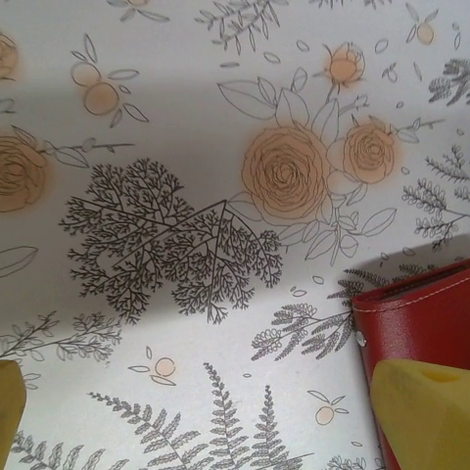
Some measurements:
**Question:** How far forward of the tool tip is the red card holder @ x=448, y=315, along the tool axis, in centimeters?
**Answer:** 5.5

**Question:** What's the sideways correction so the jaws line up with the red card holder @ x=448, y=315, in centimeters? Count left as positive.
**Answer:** -9.7

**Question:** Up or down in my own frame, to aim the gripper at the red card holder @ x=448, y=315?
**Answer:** down

